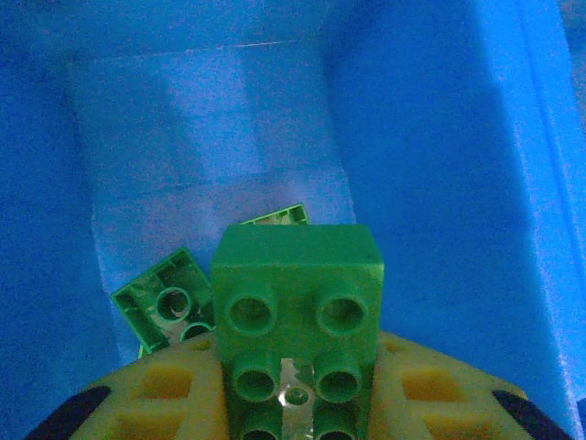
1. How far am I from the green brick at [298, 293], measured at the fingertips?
The green brick at [298, 293] is 1.3 in away.
